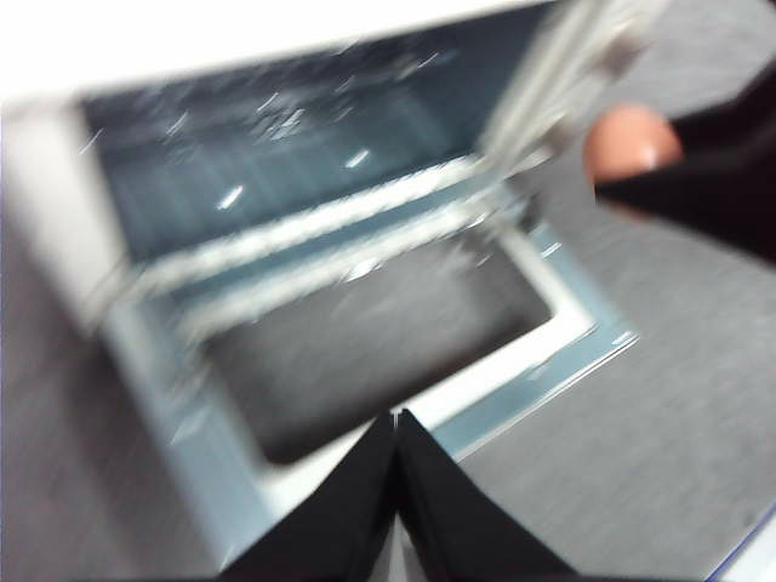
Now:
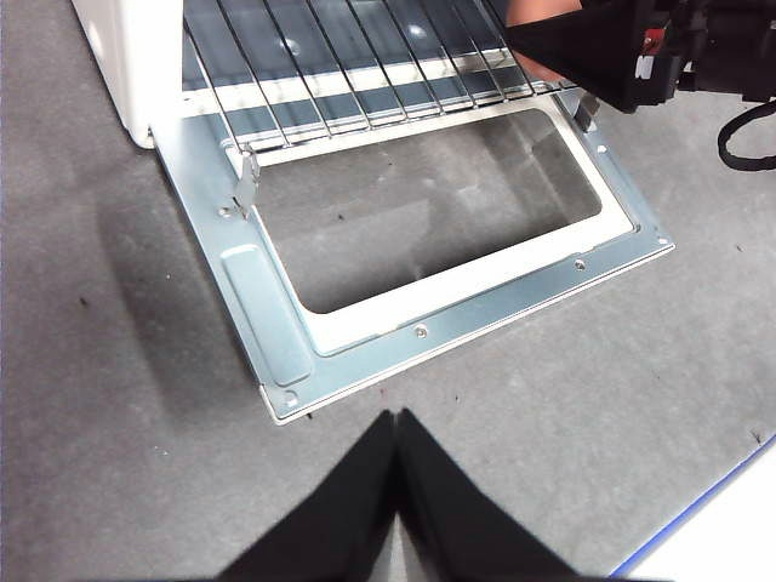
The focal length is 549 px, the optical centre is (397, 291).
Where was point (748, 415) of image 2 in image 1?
[737, 497]
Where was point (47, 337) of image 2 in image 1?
[19, 532]
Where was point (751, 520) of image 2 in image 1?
out of view
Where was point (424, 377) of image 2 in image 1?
hidden
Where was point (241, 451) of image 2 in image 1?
out of view
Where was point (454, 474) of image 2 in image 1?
on the gripper
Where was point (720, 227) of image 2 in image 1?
[687, 298]
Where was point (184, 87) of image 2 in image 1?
[129, 275]
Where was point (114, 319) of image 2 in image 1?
[81, 503]
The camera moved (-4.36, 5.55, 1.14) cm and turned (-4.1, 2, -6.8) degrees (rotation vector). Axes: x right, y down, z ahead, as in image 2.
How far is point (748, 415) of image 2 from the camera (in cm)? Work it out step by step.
Match in image 1: (737, 497)
Lens distortion: small
With the camera's turn undone = (737, 497) rotated by (4.1, -2, 6.8) degrees = (680, 485)
Shift in y = 485 − 415 = 70 px
Pixels from centre = 485 − 291 = 194 px
Depth = (focal length × move down − pixels from centre × move ahead) / shift = (549 × 5.55 − 194 × 1.14) / 70 = (3046.95 − 221.16) / 70 = 2825.79 / 70 = 40.4 cm
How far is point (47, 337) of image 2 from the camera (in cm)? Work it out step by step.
Match in image 1: (19, 532)
Lens distortion: small
With the camera's turn undone = (19, 532) rotated by (4.1, -2, 6.8) degrees = (-24, 445)
Shift in y = 445 − 337 = 108 px
Pixels from centre = 445 − 291 = 154 px
Depth = (focal length × move down − pixels from centre × move ahead) / shift = (549 × 5.55 − 154 × 1.14) / 108 = (3046.95 − 175.56) / 108 = 2871.39 / 108 = 26.6 cm
